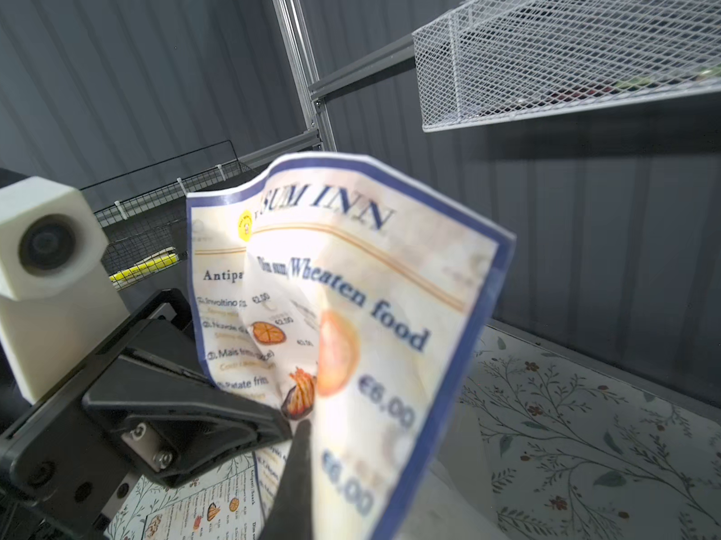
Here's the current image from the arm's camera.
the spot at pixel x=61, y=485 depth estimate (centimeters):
11
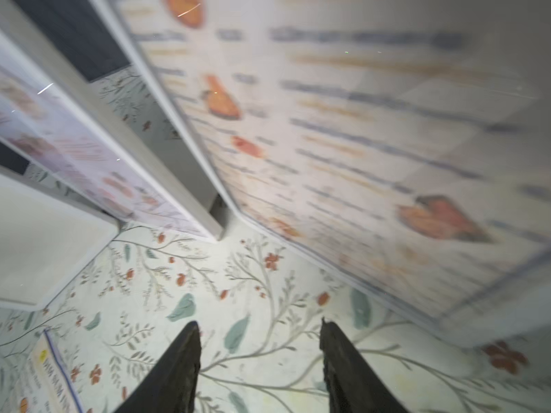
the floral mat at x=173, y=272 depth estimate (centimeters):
23
